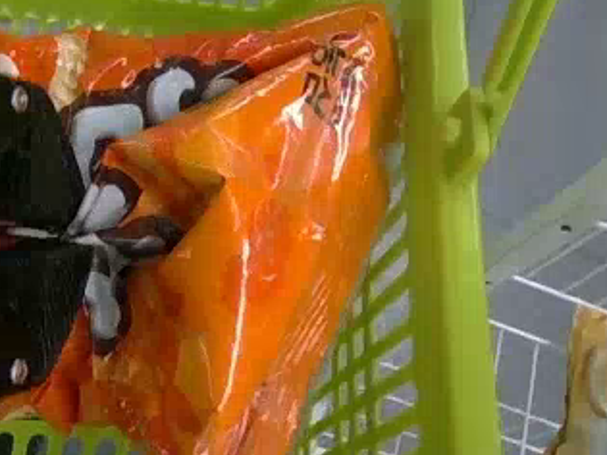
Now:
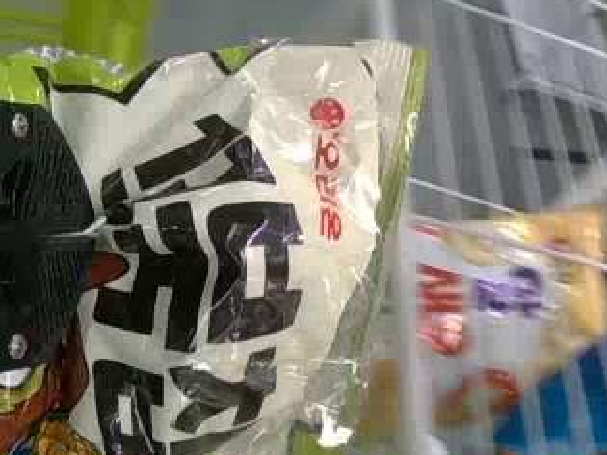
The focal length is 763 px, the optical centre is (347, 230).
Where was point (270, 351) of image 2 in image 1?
out of view
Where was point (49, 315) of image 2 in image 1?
on the gripper
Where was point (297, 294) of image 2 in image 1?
out of view
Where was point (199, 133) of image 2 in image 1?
out of view
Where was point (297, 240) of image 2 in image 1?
out of view
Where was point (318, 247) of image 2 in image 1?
out of view
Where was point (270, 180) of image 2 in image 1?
out of view
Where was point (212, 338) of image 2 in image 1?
out of view
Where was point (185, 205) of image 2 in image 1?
out of view
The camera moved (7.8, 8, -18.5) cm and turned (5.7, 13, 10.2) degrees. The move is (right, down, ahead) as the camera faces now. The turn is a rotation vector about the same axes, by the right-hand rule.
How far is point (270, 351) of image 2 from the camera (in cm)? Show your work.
Same point in image 1: out of view, so can't triangulate
Depth by eye ≈ 19.0 cm
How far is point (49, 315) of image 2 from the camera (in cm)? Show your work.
Same point in image 1: it moves with the camera, so can't triangulate
Depth by eye ≈ 16.3 cm
